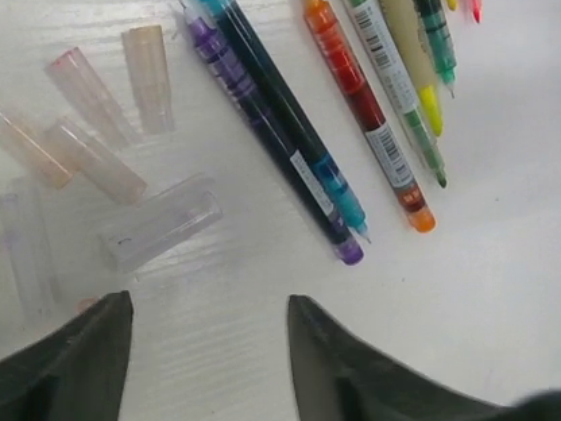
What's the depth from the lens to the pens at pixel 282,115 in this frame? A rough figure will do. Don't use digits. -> nineteen centimetres
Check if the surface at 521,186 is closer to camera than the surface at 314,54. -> no
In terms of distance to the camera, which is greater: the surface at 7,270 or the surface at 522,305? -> the surface at 522,305
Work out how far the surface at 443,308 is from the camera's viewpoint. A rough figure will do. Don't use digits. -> twenty-seven centimetres
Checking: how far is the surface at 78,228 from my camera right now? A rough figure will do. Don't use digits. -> sixteen centimetres
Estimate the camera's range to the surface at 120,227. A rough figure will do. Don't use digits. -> seventeen centimetres
